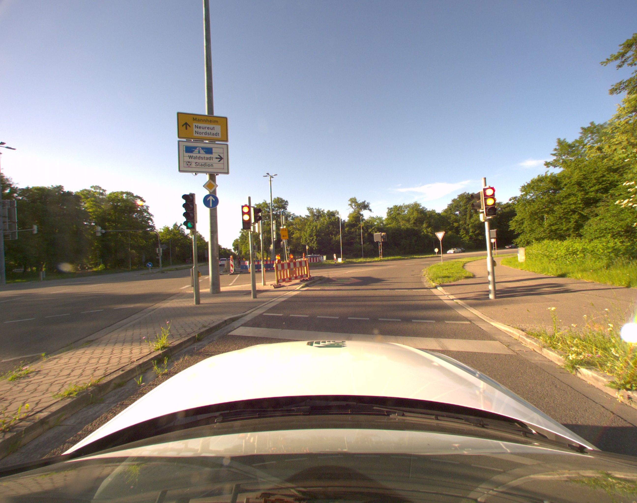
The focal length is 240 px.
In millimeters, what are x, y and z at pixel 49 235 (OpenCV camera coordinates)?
(-46606, -2401, 40552)

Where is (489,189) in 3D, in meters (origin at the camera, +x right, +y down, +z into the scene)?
(4.69, -1.67, 6.71)

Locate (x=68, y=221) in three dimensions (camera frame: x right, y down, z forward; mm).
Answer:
(-47369, -5285, 44419)

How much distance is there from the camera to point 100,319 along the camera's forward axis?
245 inches

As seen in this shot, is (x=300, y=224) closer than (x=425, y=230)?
Yes

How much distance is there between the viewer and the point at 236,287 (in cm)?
1118

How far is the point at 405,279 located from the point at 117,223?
68.5 meters

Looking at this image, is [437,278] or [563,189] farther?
[563,189]

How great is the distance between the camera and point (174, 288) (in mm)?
12383

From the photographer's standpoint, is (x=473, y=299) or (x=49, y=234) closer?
(x=473, y=299)

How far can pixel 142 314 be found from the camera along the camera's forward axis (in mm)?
6666

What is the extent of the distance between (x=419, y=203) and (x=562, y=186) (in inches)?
2320

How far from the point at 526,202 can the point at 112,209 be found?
246ft

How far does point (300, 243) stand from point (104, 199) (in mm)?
45404

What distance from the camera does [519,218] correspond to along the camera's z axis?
2294cm

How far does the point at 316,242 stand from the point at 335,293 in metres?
45.8

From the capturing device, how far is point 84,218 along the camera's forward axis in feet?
159

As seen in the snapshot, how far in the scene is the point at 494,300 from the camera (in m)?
6.63

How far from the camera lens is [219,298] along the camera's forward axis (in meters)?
8.38

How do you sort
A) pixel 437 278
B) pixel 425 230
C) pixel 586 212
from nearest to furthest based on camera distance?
pixel 437 278 < pixel 586 212 < pixel 425 230

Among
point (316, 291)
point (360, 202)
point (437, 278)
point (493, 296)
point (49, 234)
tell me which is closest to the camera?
point (493, 296)

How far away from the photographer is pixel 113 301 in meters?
8.96

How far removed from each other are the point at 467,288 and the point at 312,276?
27.2ft
